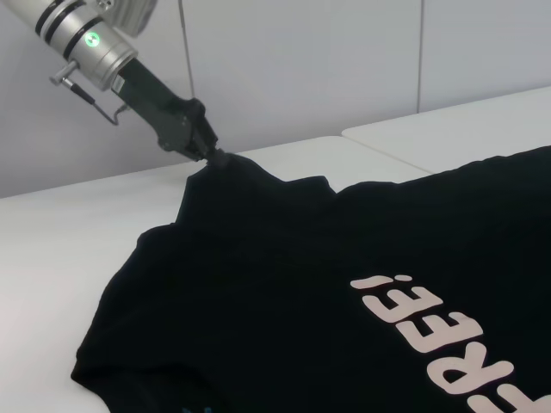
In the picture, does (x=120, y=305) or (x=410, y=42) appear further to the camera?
(x=410, y=42)

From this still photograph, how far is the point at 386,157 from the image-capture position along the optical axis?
0.73 m

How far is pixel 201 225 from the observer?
0.52m

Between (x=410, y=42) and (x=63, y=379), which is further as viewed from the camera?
(x=410, y=42)

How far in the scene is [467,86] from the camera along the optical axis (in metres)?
0.97

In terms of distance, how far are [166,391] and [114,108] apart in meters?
0.55

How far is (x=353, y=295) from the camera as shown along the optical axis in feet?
1.33

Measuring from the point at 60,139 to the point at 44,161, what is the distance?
4.0 centimetres

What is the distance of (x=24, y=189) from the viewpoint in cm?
76.6

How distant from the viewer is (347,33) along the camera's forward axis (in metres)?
0.85

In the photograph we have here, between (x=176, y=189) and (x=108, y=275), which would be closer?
(x=108, y=275)

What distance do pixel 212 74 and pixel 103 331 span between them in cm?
51.7

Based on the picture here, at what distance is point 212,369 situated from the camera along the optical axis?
1.110ft

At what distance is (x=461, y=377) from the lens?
318 mm

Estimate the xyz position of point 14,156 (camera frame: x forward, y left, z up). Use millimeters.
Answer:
(749, 379, 74)

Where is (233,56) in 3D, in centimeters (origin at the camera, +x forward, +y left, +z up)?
(80.8, 7.3, 23.4)

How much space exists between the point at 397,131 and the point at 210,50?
0.32 m

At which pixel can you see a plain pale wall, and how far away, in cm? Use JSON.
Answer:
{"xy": [301, 60], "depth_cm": 84.7}
